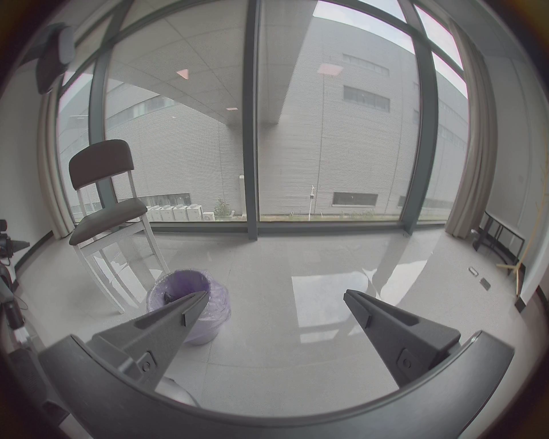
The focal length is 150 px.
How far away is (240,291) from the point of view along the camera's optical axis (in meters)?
0.684

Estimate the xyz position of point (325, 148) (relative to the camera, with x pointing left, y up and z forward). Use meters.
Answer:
(-0.343, 0.472, 0.892)

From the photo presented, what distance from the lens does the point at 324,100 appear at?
2.460 feet

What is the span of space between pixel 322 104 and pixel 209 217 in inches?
45.41

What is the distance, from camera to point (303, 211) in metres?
1.100

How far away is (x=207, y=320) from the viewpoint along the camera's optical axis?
1.131 ft

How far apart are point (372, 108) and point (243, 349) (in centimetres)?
147.3

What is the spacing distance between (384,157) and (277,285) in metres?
1.124

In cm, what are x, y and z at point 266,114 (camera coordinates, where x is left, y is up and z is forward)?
(4.2, 66.2, 81.0)

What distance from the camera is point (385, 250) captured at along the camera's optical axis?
2.890ft

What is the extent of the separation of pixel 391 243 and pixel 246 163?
46.37 inches

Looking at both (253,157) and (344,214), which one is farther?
(344,214)

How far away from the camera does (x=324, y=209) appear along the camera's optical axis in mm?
1088

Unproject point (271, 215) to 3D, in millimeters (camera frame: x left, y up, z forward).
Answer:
(19, 33, 1127)

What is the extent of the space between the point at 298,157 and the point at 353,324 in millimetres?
963

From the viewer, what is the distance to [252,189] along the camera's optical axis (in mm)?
877

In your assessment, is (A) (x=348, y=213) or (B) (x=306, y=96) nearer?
(B) (x=306, y=96)

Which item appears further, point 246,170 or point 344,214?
point 344,214

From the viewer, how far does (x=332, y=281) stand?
28.01 inches

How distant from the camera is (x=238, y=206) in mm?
1102

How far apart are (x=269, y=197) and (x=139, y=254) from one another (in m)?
1.058
